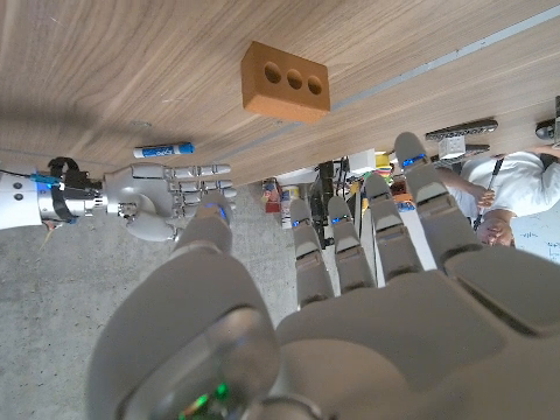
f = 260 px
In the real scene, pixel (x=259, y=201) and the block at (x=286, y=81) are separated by forty inches, point to point.
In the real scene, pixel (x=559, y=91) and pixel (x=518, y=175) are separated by forty-four inches, point to point.
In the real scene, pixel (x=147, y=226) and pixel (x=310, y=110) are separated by eleven inches, point to point.
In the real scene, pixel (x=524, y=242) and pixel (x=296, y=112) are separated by seventy-six inches, point to point.
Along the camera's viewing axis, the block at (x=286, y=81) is twelve inches out.
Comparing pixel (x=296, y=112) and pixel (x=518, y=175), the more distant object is pixel (x=518, y=175).
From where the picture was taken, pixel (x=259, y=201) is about fifty-one inches away.
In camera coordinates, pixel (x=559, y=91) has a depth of seventeen inches.
